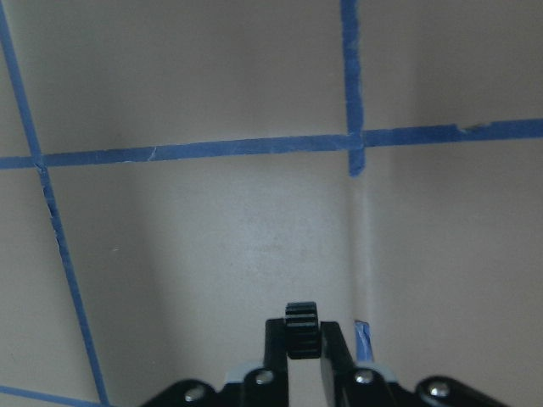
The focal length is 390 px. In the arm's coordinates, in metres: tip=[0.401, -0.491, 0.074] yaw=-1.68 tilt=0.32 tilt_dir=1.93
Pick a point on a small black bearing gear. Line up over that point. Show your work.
Small black bearing gear: at (300, 326)
Spot straight below the gripper: (331, 266)
Offset right in the picture ~ 0.002 m
Offset up in the picture ~ 0.016 m, ignoring height (the point only appears below the landing spot because of the viewpoint)
Picture right, in the arm's axes = (cos(yaw), sin(yaw)) = (cos(-1.68), sin(-1.68)) = (-0.109, -0.994)
Picture up, in the arm's axes = (-sin(yaw), cos(yaw)) = (0.994, -0.109)
Move = offset right * picture right + offset up * picture up = 0.002 * (-0.109, -0.994) + 0.016 * (0.994, -0.109) = (0.016, -0.004) m
Goal = tip + move = (0.401, -0.491) + (0.016, -0.004) = (0.417, -0.495) m
Distance to move = sqrt(0.016**2 + (-0.004)**2) = 0.016 m
Lined up already (within 0.02 m)? 0.016 < 0.02, so yes
